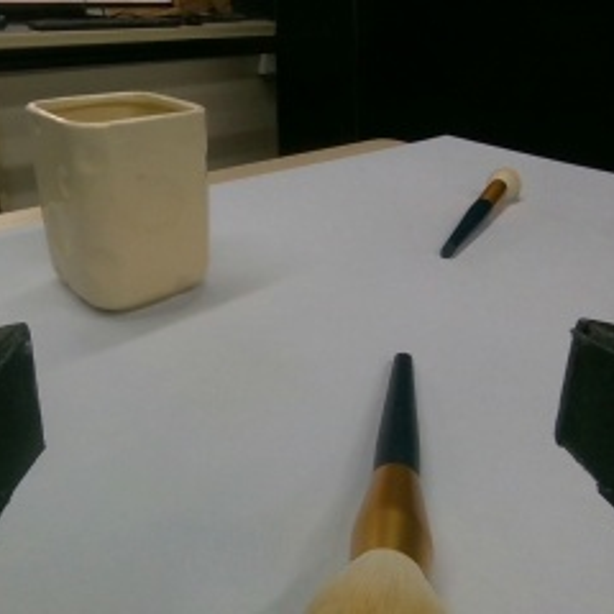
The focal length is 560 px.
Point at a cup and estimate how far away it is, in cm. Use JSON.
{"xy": [124, 195], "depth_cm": 28.7}
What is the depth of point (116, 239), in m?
0.30
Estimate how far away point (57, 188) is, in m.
0.30
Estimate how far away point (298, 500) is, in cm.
20.7
